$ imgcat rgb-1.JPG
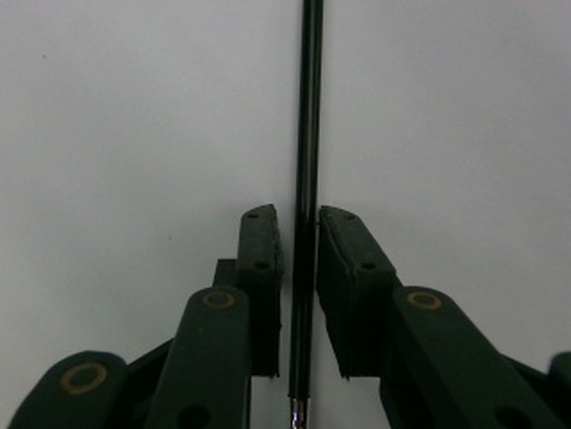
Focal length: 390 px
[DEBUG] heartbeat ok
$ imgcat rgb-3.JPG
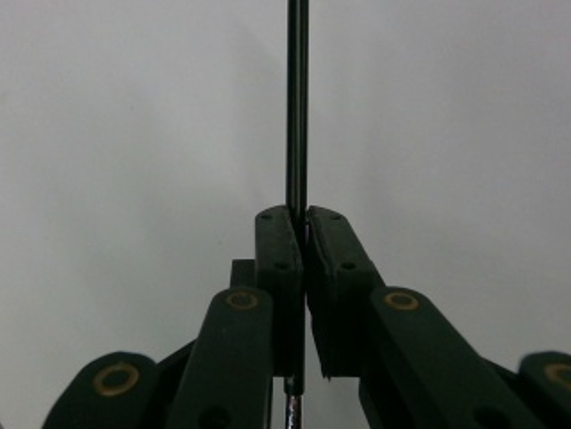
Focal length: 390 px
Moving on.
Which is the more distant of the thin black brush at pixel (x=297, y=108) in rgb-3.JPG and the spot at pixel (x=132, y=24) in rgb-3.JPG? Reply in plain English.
My answer is the spot at pixel (x=132, y=24) in rgb-3.JPG.

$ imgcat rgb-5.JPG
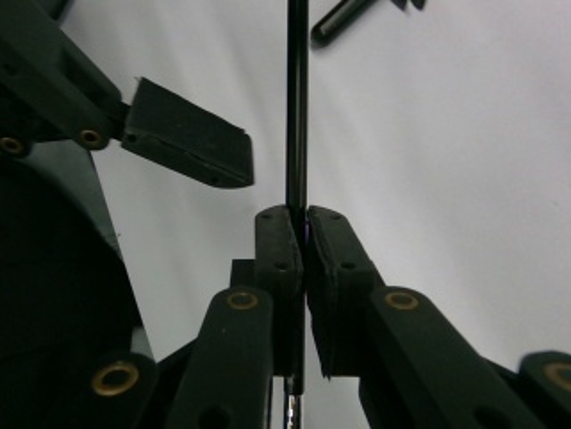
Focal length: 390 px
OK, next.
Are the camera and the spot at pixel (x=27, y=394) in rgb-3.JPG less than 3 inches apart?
No.

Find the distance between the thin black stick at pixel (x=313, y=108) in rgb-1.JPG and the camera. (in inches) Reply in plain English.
That's 4.3 inches.

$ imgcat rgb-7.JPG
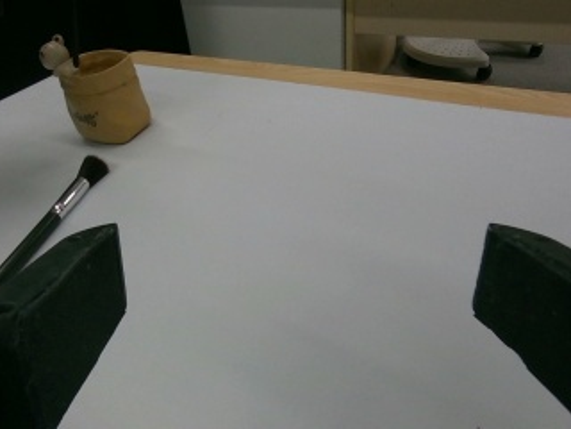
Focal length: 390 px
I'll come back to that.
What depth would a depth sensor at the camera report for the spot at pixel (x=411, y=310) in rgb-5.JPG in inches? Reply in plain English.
2.7 inches.

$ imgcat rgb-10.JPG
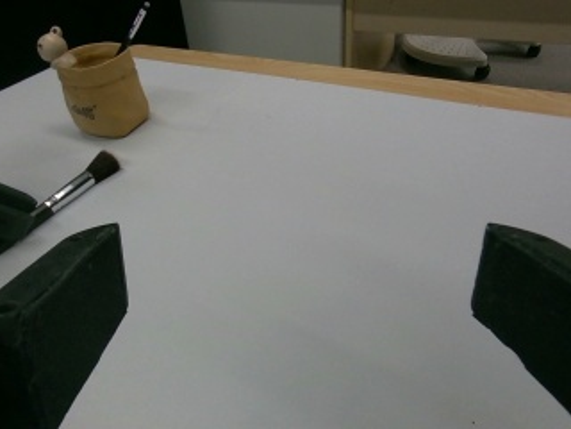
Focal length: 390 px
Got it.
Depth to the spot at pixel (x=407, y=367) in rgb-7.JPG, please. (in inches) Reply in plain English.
It's roughly 7.9 inches from the lens.

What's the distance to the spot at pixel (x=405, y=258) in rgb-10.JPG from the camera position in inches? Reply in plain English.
I'd say 10.0 inches.

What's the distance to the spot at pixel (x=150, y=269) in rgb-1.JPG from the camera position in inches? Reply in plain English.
It's roughly 4.3 inches from the lens.

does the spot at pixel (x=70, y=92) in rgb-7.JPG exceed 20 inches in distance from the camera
No.

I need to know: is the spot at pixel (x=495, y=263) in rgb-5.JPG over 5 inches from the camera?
Yes.

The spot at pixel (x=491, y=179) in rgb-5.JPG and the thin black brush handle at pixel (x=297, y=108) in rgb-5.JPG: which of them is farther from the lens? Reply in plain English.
The spot at pixel (x=491, y=179) in rgb-5.JPG sits farther back.

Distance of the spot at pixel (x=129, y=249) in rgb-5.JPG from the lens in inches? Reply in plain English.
7.8 inches, roughly.

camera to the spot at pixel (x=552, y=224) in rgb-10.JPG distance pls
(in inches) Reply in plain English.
Depth: 10.5 inches.

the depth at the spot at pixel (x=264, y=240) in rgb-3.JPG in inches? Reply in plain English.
About 3.3 inches from the camera.

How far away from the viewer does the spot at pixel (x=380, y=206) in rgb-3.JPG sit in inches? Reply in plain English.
The camera is 5.6 inches from the spot at pixel (x=380, y=206) in rgb-3.JPG.

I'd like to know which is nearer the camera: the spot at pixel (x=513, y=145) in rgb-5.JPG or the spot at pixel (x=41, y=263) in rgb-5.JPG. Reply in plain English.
The spot at pixel (x=513, y=145) in rgb-5.JPG, it seems.

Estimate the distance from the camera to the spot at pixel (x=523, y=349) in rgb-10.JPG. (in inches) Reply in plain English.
Around 3.3 inches.

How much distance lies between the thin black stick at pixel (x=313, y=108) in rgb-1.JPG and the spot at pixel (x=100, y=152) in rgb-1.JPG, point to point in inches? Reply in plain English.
~2.4 inches

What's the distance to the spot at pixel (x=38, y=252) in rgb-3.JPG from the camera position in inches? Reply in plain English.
Depth: 5.6 inches.

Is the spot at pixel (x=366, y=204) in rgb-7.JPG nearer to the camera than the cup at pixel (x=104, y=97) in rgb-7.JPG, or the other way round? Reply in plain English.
The spot at pixel (x=366, y=204) in rgb-7.JPG is the nearer one.

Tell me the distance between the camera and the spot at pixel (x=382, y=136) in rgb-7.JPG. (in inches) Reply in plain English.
Its depth is about 14.3 inches.

